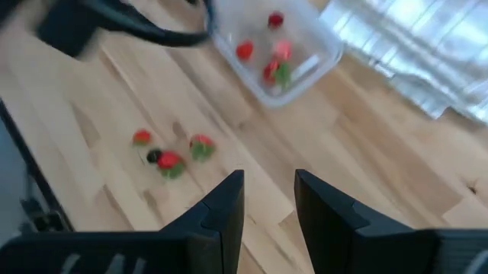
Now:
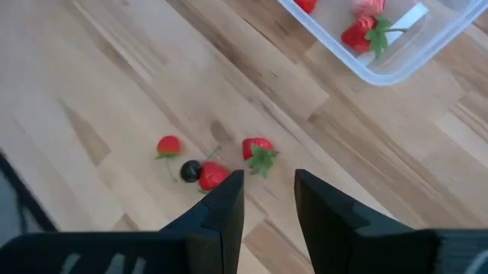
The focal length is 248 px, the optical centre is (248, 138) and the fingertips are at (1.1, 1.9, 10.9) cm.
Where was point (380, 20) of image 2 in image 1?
[285, 64]
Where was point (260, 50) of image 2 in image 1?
[213, 78]
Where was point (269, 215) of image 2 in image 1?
[203, 190]
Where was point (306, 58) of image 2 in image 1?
[241, 85]
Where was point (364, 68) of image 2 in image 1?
[264, 93]
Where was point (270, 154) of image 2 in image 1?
[209, 147]
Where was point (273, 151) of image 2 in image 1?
[212, 145]
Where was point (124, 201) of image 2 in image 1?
[105, 175]
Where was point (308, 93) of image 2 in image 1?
[239, 108]
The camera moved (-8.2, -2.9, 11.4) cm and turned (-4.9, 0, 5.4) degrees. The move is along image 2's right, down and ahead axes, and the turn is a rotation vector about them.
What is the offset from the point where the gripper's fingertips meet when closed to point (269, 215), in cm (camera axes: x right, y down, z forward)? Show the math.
In image 1: (203, 190)
Lens distortion: small
Without the rotation = (203, 190) rotated by (4.9, 0, -5.4) degrees = (208, 172)
Parallax in x = 208 - 269 = -61 px
Pixels from centre = 208 - 248 = -40 px
Depth = (focal length * move right - pixels from centre * move ahead) / parallax = (248 * (-8.2) - (-40) * 11.4) / (-61) = (-2033.6 - (-456)) / (-61) = -1577.6 / (-61) = 25.9 cm
Right of the camera = (x - centre x) * depth / focal length = (269 - 248) * 25.9 / 248 = 2.2 cm
Down from the camera = (y - centre y) * depth / focal length = (215 - 138) * 25.9 / 248 = 8.0 cm
From the fingertips = (right, down, depth) - fingertips = (2.2, 8.0, 25.9) - (1.1, 1.9, 10.9) = (1.1, 6.1, 15.0) cm
Would closing now pinch that exact spot? no
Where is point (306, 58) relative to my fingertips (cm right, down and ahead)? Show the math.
In image 1: (241, 85)
Lens distortion: small
Without the rotation = (241, 85) rotated by (4.9, 0, -5.4) degrees = (235, 63)
Parallax in x = 235 - 306 = -71 px
Pixels from centre = 235 - 248 = -13 px
Depth = (focal length * move right - pixels from centre * move ahead) / parallax = (248 * (-8.2) - (-13) * 11.4) / (-71) = (-2033.6 - (-148.2)) / (-71) = -1885.4 / (-71) = 26.6 cm
Right of the camera = (x - centre x) * depth / focal length = (306 - 248) * 26.6 / 248 = 6.2 cm
Down from the camera = (y - centre y) * depth / focal length = (58 - 138) * 26.6 / 248 = -8.6 cm
From the fingertips = (right, down, depth) - fingertips = (6.2, -8.6, 26.6) - (1.1, 1.9, 10.9) = (5.1, -10.5, 15.7) cm
Would closing now pinch that exact spot? no
